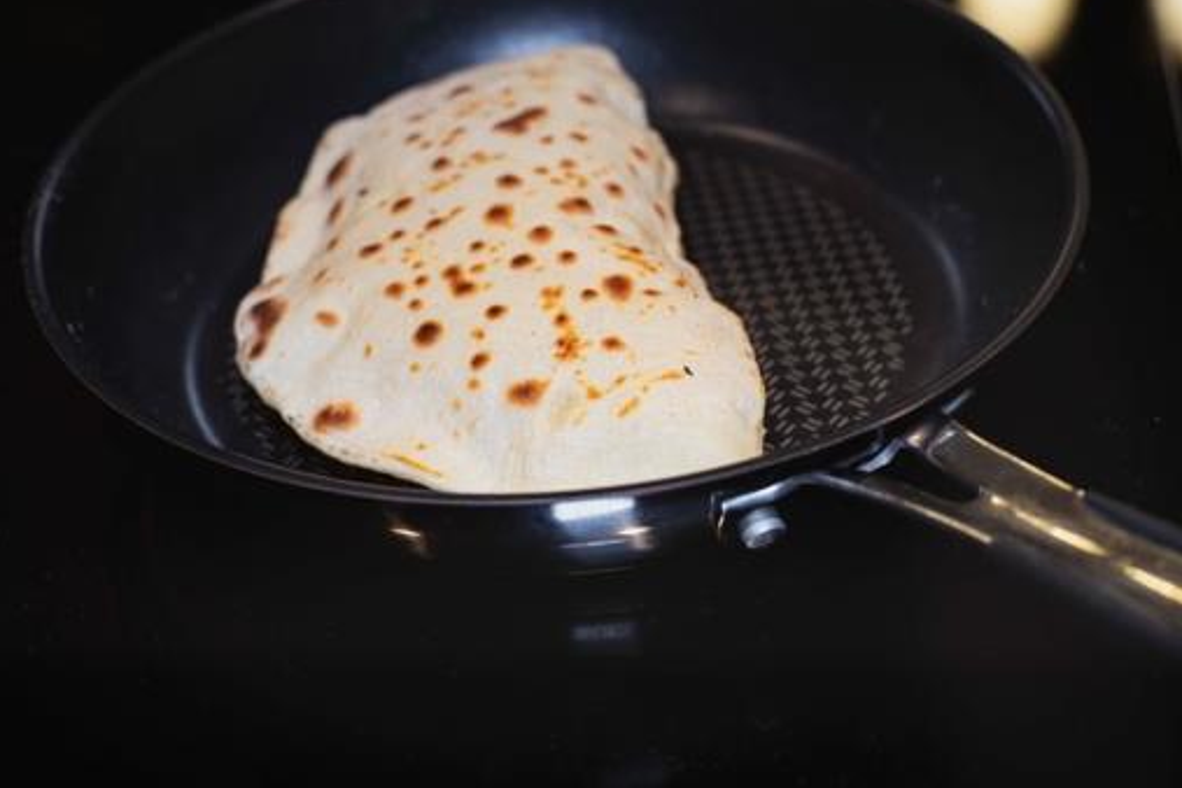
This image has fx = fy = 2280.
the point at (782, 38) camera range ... 0.704 meters
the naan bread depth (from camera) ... 0.583 meters
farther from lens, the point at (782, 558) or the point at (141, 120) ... the point at (141, 120)
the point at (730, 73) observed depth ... 0.713 meters
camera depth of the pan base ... 0.637 meters
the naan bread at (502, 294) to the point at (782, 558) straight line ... 0.101 meters
